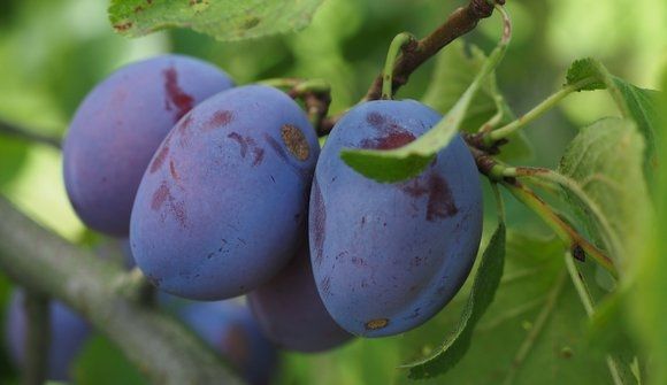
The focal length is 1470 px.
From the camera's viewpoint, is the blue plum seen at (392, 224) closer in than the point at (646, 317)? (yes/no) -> no
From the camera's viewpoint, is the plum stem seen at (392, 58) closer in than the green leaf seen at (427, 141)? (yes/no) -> no
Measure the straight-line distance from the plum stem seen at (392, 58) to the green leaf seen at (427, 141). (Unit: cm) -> Estimated: 5.8 cm.
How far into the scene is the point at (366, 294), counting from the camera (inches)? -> I'd estimate 11.7 in.
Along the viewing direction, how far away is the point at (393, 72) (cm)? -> Close to 32.8 cm.
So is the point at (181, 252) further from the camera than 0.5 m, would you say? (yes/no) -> no
